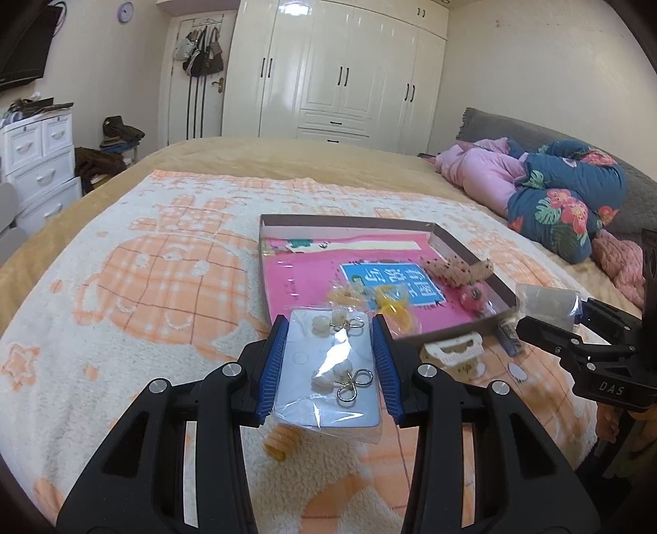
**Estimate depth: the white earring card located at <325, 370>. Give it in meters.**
approximately 0.095 metres

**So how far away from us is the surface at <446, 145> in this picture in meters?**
approximately 2.358 metres

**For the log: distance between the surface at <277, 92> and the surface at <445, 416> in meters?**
approximately 2.755 metres

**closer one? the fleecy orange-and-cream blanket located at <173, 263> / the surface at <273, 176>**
the fleecy orange-and-cream blanket located at <173, 263>

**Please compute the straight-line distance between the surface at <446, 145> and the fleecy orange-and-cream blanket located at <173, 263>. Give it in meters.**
approximately 2.871 metres

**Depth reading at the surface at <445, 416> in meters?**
approximately 0.052 metres

